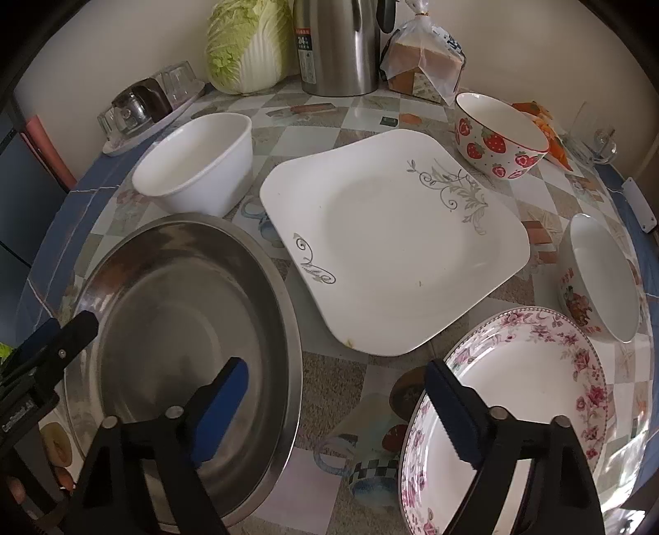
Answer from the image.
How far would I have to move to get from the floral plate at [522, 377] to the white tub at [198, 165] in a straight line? roughly 14.0 inches
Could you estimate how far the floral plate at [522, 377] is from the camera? roughly 5.2 inches
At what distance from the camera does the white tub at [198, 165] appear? roughly 8.8 inches
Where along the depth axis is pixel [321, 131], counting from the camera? roughly 9.9 inches
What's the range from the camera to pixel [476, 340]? roughly 5.1 inches
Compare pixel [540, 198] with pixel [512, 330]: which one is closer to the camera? pixel [512, 330]
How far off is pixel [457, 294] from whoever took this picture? roughly 5.8 inches
